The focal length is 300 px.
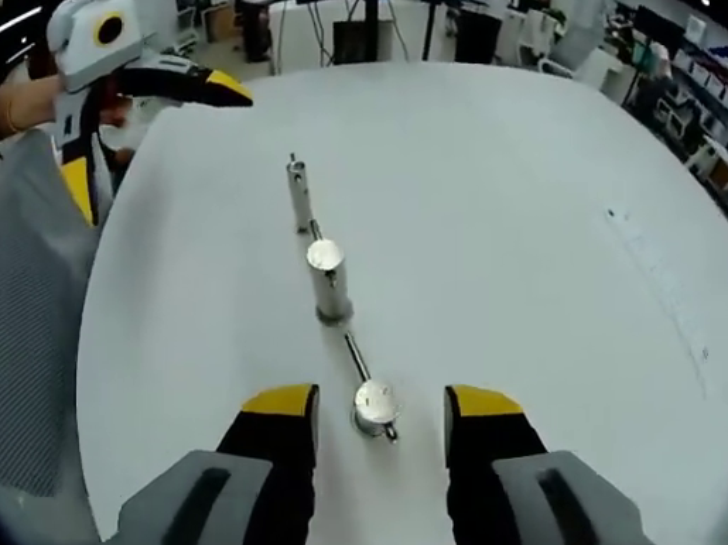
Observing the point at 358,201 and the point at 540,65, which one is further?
the point at 540,65

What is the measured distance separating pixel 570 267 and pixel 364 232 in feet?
0.625

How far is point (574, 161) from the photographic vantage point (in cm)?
32.3

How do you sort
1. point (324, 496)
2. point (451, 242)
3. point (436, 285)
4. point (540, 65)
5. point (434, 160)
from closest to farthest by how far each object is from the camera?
1. point (324, 496)
2. point (436, 285)
3. point (451, 242)
4. point (434, 160)
5. point (540, 65)

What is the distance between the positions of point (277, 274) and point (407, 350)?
11.0 cm

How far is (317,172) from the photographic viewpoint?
0.286 m

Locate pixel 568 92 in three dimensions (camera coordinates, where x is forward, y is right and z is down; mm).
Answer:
(512, 513, -440)

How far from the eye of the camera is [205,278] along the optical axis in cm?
21.6

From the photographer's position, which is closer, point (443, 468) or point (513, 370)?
point (443, 468)

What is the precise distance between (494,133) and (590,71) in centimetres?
330.9

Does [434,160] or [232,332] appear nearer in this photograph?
[232,332]

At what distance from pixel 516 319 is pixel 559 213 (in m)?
0.147

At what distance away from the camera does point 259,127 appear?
0.342 meters

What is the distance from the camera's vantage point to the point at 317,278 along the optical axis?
15.8 cm

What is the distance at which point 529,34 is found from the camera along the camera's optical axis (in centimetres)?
205.8

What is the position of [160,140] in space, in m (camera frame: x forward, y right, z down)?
(0.344, -0.311, -0.195)

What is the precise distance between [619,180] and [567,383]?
14.00 inches

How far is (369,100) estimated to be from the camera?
382 mm

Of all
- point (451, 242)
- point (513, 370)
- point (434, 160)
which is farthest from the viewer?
point (434, 160)

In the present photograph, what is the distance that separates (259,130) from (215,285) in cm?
23.0

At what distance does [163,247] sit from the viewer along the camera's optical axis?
23.2cm

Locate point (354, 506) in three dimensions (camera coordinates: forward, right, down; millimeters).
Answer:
(134, -6, 136)

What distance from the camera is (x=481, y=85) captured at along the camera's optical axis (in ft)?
1.475
